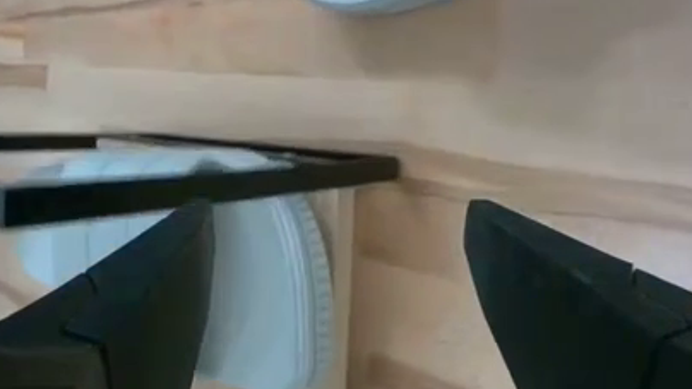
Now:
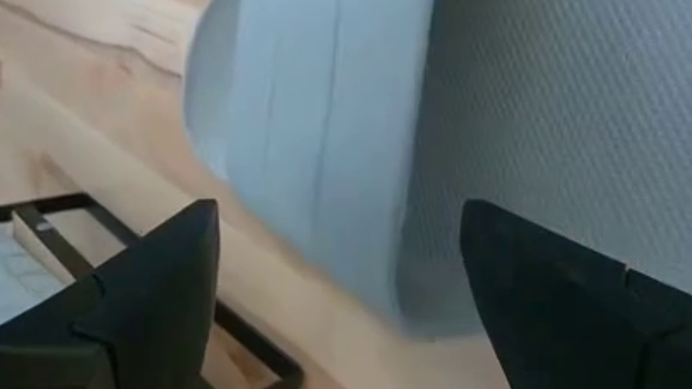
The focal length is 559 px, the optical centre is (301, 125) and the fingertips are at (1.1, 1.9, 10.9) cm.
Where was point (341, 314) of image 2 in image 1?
[430, 89]
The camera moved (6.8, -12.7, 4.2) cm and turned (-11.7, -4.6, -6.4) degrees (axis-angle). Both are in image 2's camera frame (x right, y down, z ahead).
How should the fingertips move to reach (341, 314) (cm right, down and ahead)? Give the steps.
In image 1: (430, 89)
Lens distortion: small
With the camera's turn undone = (430, 89) rotated by (11.7, 4.6, 6.4) degrees = (493, -13)
Parallax in y = -13 - 314 = -327 px
Pixels from centre = -13 - 125 = -138 px
Depth = (focal length × move down - pixels from centre × move ahead) / parallax = (559 × (-12.7) - (-138) × 4.2) / (-327) = (-7099.3 - (-579.6)) / (-327) = -6519.7 / (-327) = 19.9 cm
Right of the camera = (x - centre x) × depth / focal length = (341 - 301) × 19.9 / 559 = 1.4 cm
Down from the camera = (y - centre y) × depth / focal length = (314 - 125) × 19.9 / 559 = 6.7 cm
Offset = (right, down, depth) - fingertips = (1.4, 6.7, 19.9) - (1.1, 1.9, 10.9) = (0.3, 4.8, 9.0) cm
Is that point where the fingertips would close? no
